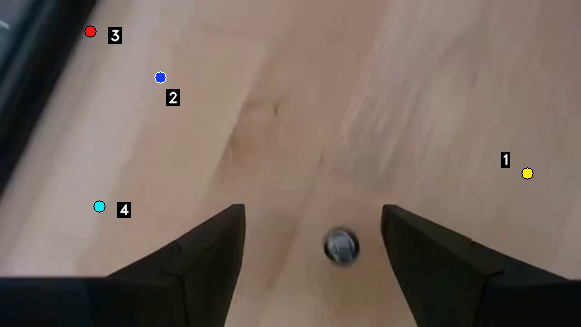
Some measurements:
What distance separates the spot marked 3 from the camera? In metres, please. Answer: 0.168
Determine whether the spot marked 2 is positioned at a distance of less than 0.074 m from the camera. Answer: No
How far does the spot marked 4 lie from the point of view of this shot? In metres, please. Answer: 0.148
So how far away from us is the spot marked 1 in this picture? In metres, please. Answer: 0.113
